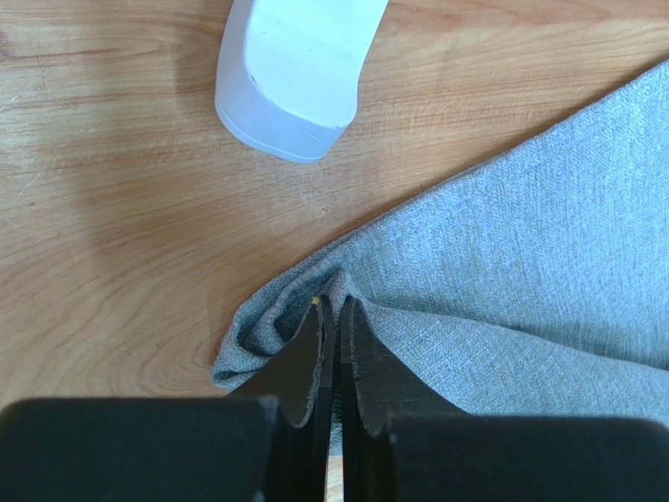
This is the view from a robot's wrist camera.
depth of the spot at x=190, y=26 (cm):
11
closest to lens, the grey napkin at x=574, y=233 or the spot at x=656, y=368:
grey napkin at x=574, y=233
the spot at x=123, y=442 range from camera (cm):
3
